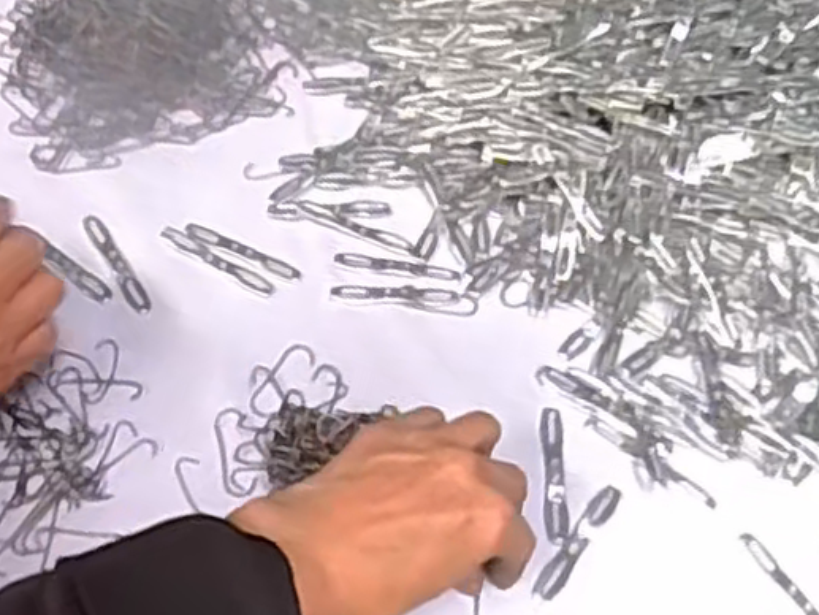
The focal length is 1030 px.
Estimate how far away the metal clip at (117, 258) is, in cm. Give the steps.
Edges: (89, 215), (145, 313)
Real size ~ 6.1 cm
Apparent size = sqrt((145 - 89)**2 + (313 - 215)**2) = 113 px
Distance = focal length * real size / apparent size = 1030 * 6.1 / 113 = 55.6 cm
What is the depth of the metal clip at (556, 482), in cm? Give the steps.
Edges: (548, 407), (558, 539)
Real size ~ 6.5 cm
Apparent size = sqrt((558 - 548)**2 + (539 - 407)**2) = 132 px
Distance = focal length * real size / apparent size = 1030 * 6.5 / 132 = 50.7 cm
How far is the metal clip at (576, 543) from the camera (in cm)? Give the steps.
Edges: (611, 485), (537, 595)
Real size ~ 6.2 cm
Apparent size = sqrt((611 - 537)**2 + (595 - 485)**2) = 133 px
Distance = focal length * real size / apparent size = 1030 * 6.2 / 133 = 48.0 cm
